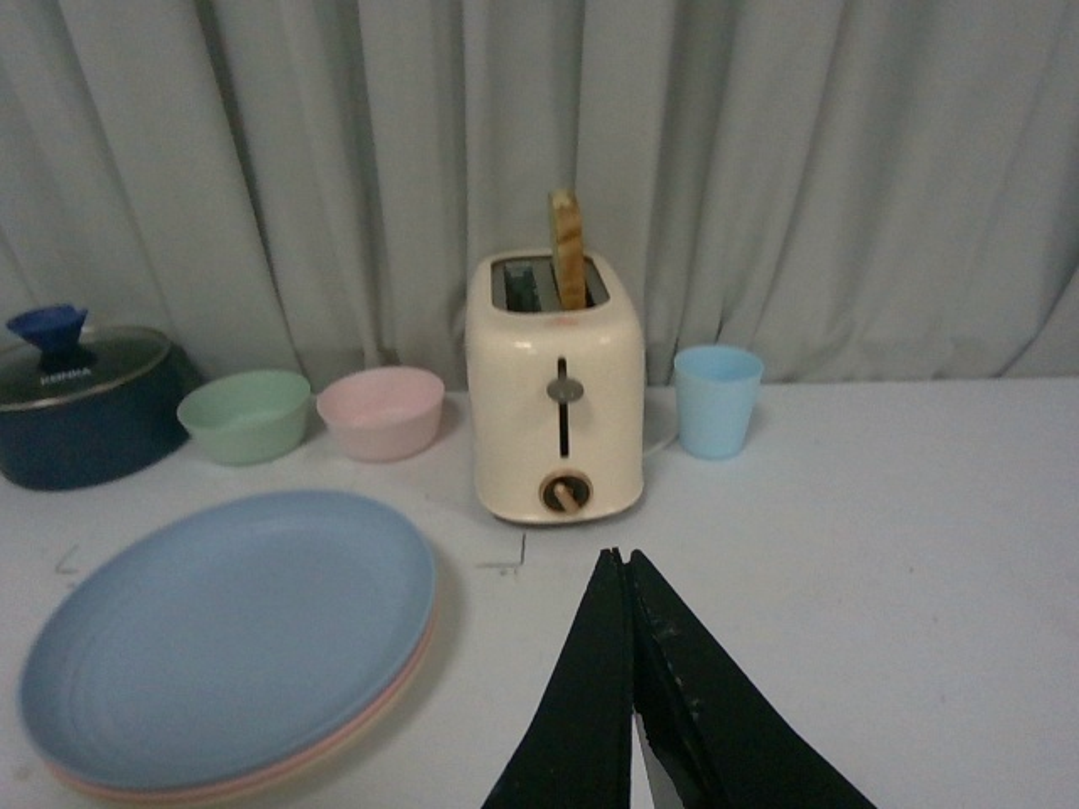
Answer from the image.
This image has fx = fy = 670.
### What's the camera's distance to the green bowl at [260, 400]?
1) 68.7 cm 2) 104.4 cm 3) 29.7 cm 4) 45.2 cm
1

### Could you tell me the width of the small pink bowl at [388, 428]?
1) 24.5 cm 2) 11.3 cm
2

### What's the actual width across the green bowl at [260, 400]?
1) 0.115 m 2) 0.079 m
1

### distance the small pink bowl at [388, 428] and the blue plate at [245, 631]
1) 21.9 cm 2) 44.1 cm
1

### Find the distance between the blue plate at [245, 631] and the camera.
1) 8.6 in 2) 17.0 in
2

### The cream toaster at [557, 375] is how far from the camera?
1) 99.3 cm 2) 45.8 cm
2

